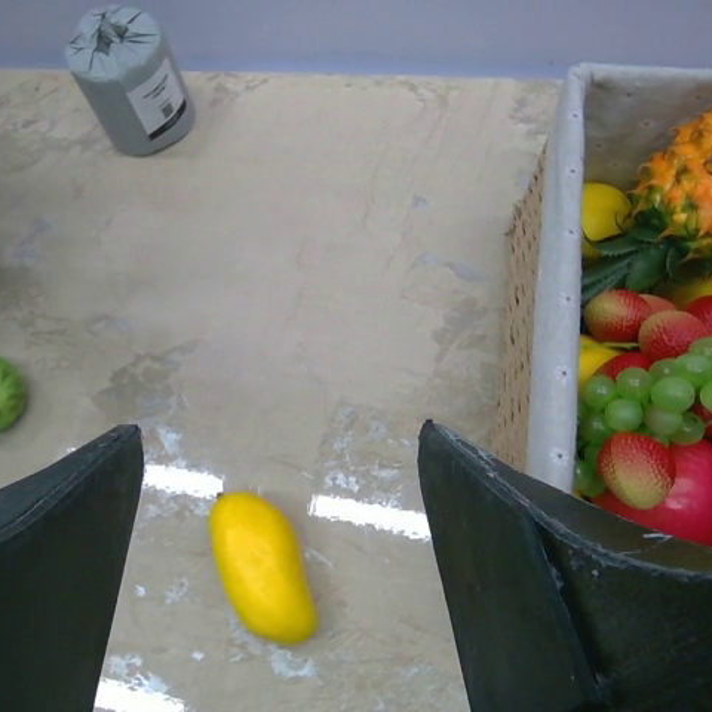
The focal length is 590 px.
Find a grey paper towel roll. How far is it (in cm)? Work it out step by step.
Position in the image: (120, 60)
Edge pixels: (87, 102), (172, 55)
Size in the image = √((172 − 87)² + (102 − 55)²) = 97 px
True size ≈ 10.1 cm
Depth = focal length × true size / size in the image = 590 × 10.1 / 97 = 61.4 cm
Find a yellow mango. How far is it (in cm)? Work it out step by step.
Position in the image: (257, 548)
Edge pixels: (243, 493), (280, 643)
Size in the image = √((280 − 243)² + (643 − 493)²) = 154 px
True size ≈ 11.1 cm
Depth = focal length × true size / size in the image = 590 × 11.1 / 154 = 42.5 cm
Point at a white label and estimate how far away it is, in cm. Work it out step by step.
Position in the image: (157, 97)
Edge pixels: (148, 78), (172, 123)
Size in the image = √((172 − 148)² + (123 − 78)²) = 51 px
True size ≈ 5.4 cm
Depth = focal length × true size / size in the image = 590 × 5.4 / 51 = 62.5 cm
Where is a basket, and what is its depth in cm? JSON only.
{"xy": [619, 114], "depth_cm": 41.9}
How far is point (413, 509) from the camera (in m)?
0.475
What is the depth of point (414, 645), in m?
0.435
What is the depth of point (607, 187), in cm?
46.9
